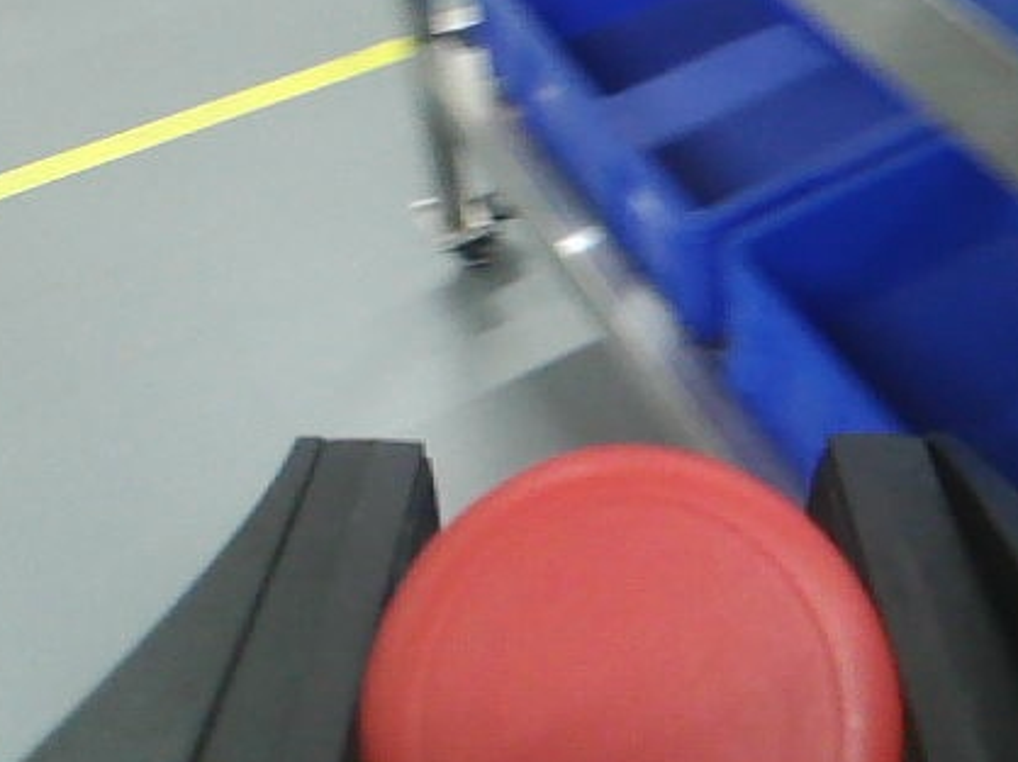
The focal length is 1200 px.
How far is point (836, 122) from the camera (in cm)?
116.1
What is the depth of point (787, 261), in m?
0.922
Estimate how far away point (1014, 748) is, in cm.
8.5
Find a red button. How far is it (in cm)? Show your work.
Position in the image: (634, 643)
Endpoints: (381, 637), (885, 637)
Size in the image = 885 − 381 = 504 px
Real size ≈ 3.8 cm
Depth = focal length × real size ÷ size in the image = 1200 × 3.8 ÷ 504 = 9.0 cm
